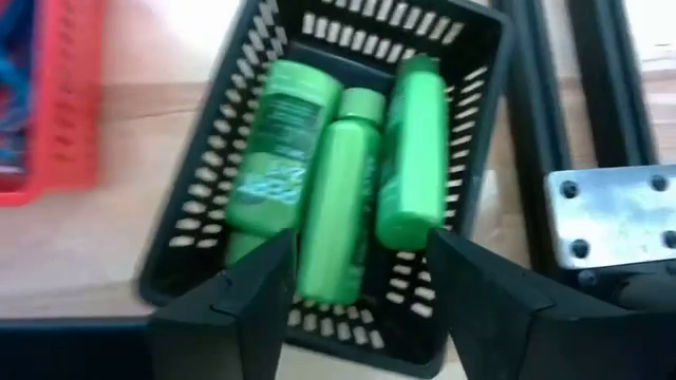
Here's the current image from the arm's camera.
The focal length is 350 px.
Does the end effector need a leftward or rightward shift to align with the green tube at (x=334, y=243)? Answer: left
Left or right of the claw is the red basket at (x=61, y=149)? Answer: left
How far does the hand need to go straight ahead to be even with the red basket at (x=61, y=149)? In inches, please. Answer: approximately 1.7 inches
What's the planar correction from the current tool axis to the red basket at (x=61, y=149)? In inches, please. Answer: left: 4.9 inches, up: 0.8 inches
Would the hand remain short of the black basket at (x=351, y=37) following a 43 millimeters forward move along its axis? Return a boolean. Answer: true
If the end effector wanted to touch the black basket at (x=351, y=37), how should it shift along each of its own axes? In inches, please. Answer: left: 0.1 inches, up: 2.6 inches, forward: 3.8 inches
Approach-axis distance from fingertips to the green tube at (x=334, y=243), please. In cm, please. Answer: approximately 3.3 centimeters
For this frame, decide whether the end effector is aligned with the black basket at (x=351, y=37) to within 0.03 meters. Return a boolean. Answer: false
